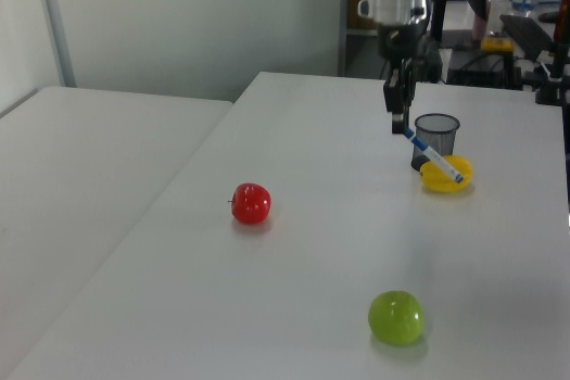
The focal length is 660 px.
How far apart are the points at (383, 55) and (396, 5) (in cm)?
8.1
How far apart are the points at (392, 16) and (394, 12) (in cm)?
0.7
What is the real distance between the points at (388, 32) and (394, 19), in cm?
2.5
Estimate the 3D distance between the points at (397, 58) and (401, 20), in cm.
5.8
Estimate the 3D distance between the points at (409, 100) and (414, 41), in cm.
11.0
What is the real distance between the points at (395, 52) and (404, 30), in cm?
3.4
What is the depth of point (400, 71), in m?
1.03
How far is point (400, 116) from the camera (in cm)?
108.7
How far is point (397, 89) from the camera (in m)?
1.03
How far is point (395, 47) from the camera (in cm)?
102.4
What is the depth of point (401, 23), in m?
1.01
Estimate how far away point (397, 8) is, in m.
0.99
